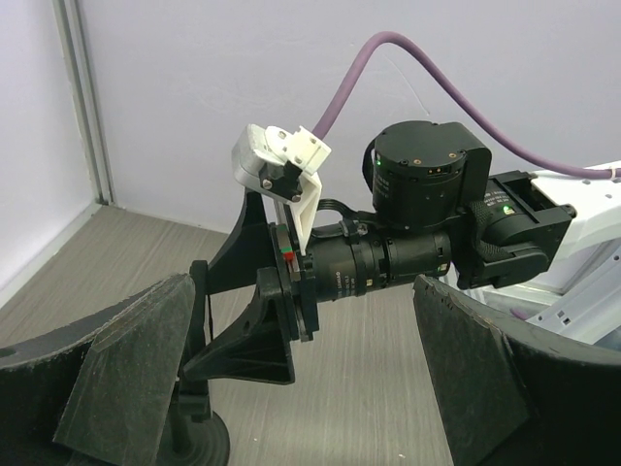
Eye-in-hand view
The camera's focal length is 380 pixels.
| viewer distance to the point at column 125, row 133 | 730 millimetres |
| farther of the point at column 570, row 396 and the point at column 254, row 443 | the point at column 254, row 443 |
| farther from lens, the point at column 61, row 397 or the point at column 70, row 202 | the point at column 70, row 202 |
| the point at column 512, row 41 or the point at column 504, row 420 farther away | the point at column 512, row 41 |
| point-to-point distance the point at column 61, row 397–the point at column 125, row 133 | 765 millimetres |
